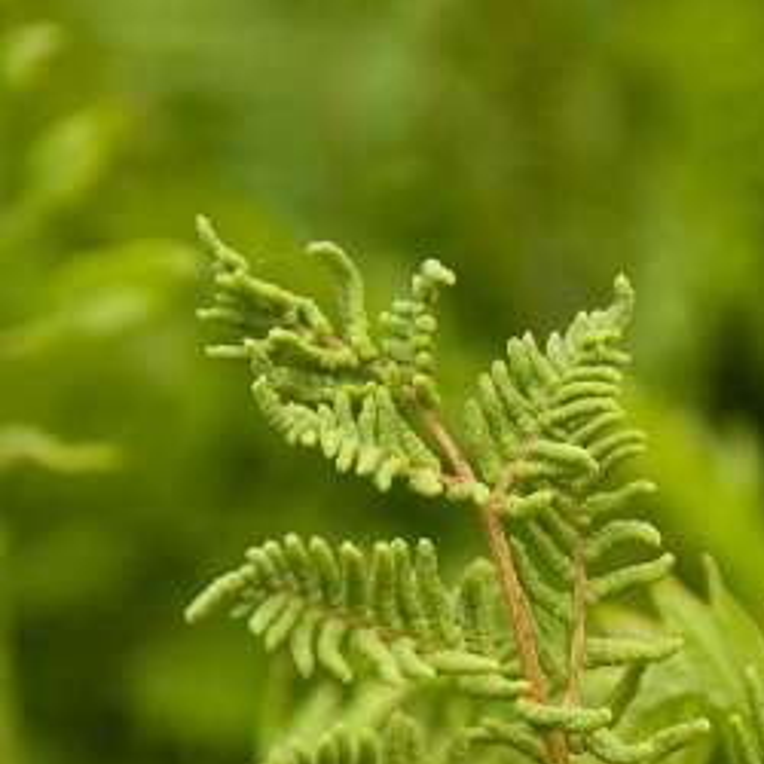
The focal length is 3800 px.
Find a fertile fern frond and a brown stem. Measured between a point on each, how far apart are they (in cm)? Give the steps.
Fertile fern frond: pixel (371, 612), depth ≈ 52.6 cm
Brown stem: pixel (536, 683), depth ≈ 53.2 cm
Difference across the image ≈ 2.5 cm
Depth difference = 53.2 - 52.6 = 0.6 cm
Distance = √(difference across the image² + depth difference²) = √(2.5² + 0.6²) = 2.6 cm
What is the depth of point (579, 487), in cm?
53.7
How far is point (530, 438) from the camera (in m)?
0.54
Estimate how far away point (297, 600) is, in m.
0.53
